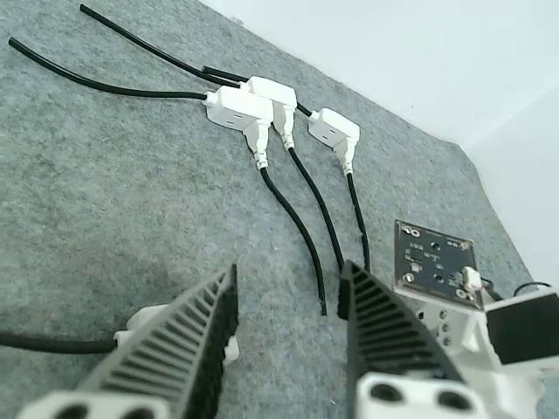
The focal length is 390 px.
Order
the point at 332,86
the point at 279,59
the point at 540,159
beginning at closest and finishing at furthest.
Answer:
the point at 279,59 < the point at 332,86 < the point at 540,159

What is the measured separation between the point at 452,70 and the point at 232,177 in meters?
0.45

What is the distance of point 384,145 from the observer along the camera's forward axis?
534mm

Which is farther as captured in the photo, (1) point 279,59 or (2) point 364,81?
(2) point 364,81

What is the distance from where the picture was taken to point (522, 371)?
194mm

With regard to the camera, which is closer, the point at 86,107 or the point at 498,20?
the point at 86,107

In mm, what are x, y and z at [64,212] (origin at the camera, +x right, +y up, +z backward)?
(-110, -1, -203)

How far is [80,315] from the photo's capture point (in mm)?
182

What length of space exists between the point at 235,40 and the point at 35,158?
11.13 inches

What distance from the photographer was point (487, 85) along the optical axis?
632 millimetres

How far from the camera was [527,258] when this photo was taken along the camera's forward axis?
62.6 centimetres

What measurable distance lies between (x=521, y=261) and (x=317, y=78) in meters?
0.43

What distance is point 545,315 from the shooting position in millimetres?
194

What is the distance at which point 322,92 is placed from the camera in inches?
19.64

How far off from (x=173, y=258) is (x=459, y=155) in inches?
25.78

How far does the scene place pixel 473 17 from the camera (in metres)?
0.52

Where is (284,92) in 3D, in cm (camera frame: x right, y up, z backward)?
(0.6, 10.8, -36.0)

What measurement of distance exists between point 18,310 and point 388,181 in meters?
0.40

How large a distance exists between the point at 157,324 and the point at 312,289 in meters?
0.20

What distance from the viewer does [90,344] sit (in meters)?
0.17

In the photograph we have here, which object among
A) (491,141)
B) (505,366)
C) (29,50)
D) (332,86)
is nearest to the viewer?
(505,366)

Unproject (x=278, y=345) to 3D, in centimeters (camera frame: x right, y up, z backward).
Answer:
(0.1, -8.2, -24.1)

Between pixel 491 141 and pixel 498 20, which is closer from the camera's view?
pixel 498 20
